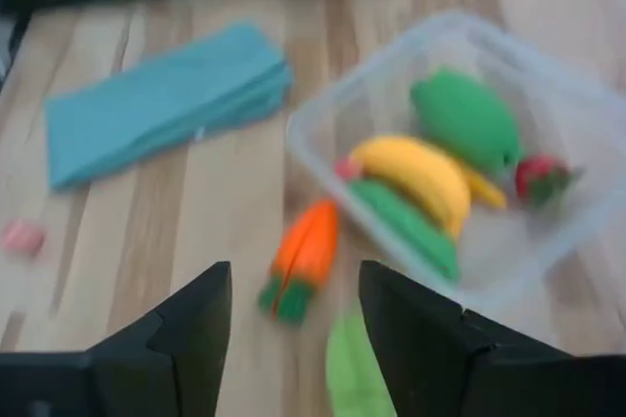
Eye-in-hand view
Which side of the gripper, left or right, faces away from the yellow banana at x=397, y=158 in the camera image?
Answer:
Left.
In a 180-degree rotated copy of this photo, is the gripper to the left of the yellow banana?
Answer:
No.
Rotating the image by a full turn, which half holds the red strawberry at x=544, y=175, left or right?
Answer:
Right.
